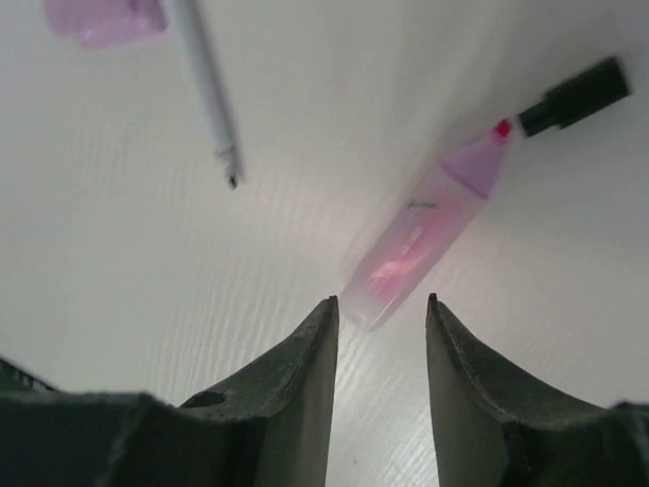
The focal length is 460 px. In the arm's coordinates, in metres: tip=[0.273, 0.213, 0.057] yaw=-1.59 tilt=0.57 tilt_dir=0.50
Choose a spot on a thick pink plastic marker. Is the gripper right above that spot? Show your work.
Thick pink plastic marker: pixel (451, 195)
Going straight down, the gripper lands at: (413, 258)
Gap right in the image ≈ 0.015 m
Gap up in the image ≈ 0.028 m
Image right, in the arm's axes = (cos(yaw), sin(yaw)) = (cos(-1.59), sin(-1.59)) = (-0.019, -1.000)
Image up, in the arm's axes = (-sin(yaw), cos(yaw)) = (1.000, -0.019)
Move = gap right * image right + gap up * image up = 0.015 * (-0.019, -1.000) + 0.028 * (1.000, -0.019) = (0.028, -0.016) m
Target = tip + move = (0.273, 0.213) + (0.028, -0.016) = (0.301, 0.197) m
Distance to move = sqrt(0.028^2 + (-0.016)^2) = 0.032 m
Lined up (within 0.02 m)? 0.032 >= 0.02, so no
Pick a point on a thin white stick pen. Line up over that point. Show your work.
Thin white stick pen: pixel (182, 27)
Going straight down, the gripper lands at: (413, 258)
Gap right in the image ≈ -0.093 m
Gap up in the image ≈ 0.085 m
Image right, in the arm's axes = (cos(yaw), sin(yaw)) = (cos(-1.59), sin(-1.59)) = (-0.019, -1.000)
Image up, in the arm's axes = (-sin(yaw), cos(yaw)) = (1.000, -0.019)
Move = gap right * image right + gap up * image up = -0.093 * (-0.019, -1.000) + 0.085 * (1.000, -0.019) = (0.087, 0.091) m
Target = tip + move = (0.273, 0.213) + (0.087, 0.091) = (0.360, 0.304) m
Distance to move = sqrt(0.087^2 + 0.091^2) = 0.126 m
Already lined up (within 0.02 m)? 0.126 >= 0.02, so no
